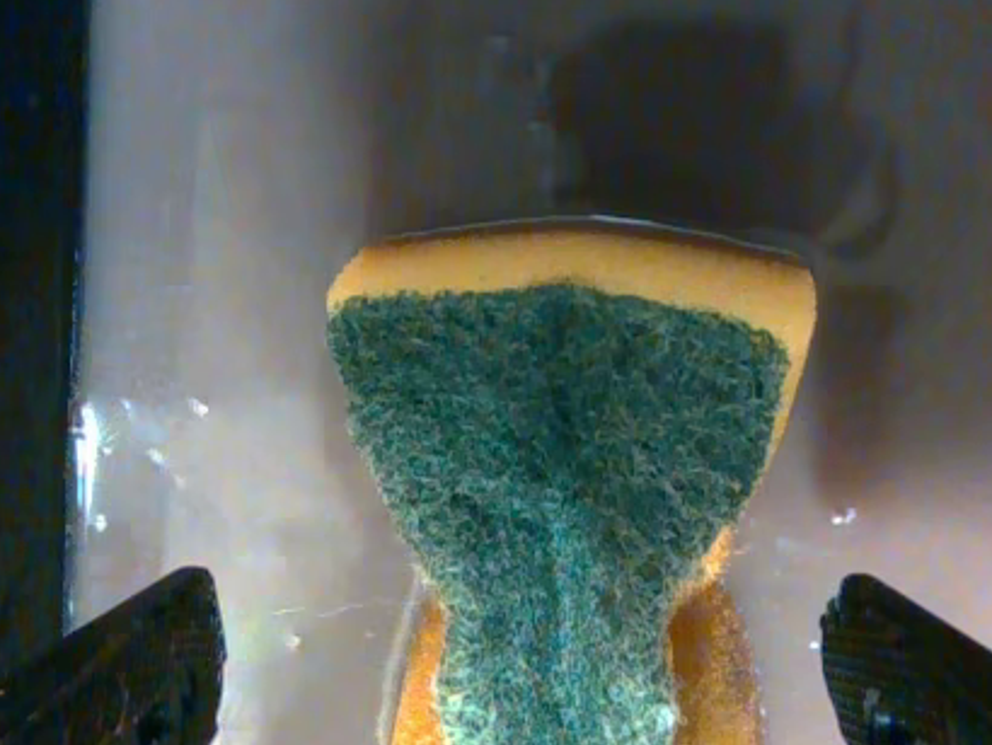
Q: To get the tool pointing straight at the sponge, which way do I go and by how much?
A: 6 mm to the right; 35 mm up
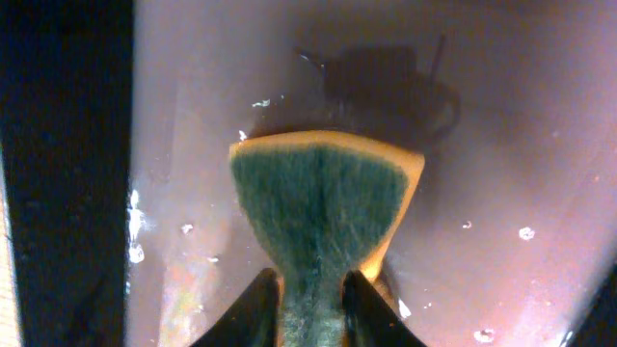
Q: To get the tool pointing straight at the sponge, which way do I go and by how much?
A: 5 mm to the right; 31 mm up
